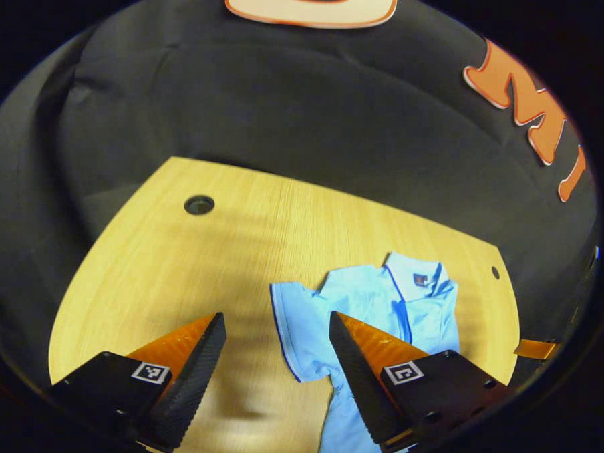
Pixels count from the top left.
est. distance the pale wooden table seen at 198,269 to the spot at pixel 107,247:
0.182 m
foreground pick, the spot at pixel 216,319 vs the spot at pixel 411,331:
the spot at pixel 216,319
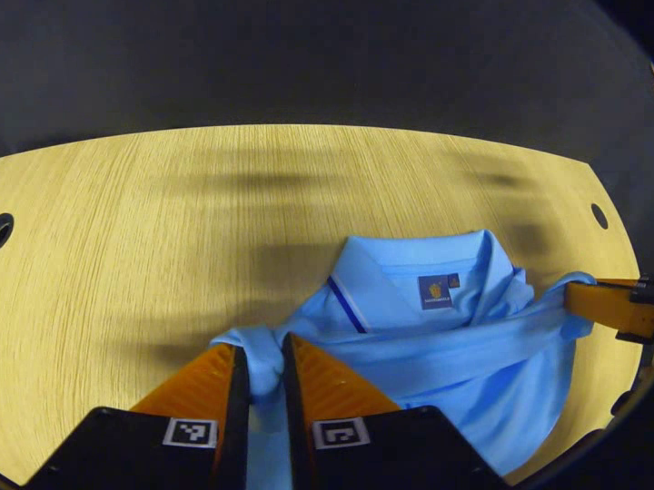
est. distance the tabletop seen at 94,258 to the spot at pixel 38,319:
0.092 m
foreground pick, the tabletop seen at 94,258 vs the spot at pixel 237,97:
the tabletop seen at 94,258
